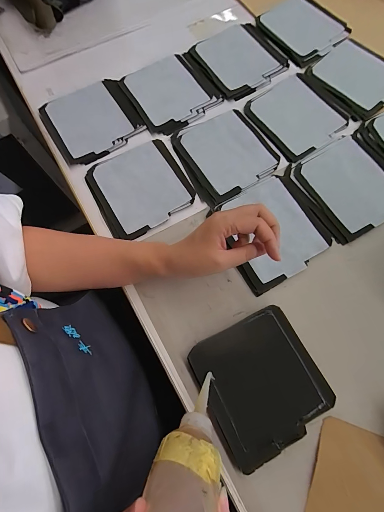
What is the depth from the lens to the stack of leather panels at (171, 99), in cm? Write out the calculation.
Opposite edges: (140, 114), (203, 74)
True span parallel to the image plane ≈ 12.8 cm
Span in the image = √((203 − 140)² + (114 − 74)²) = 75 px
Focal length ≈ 270 px
Depth = focal length × true span / span in the image = 270 × 12.8 / 75 = 46.1 cm
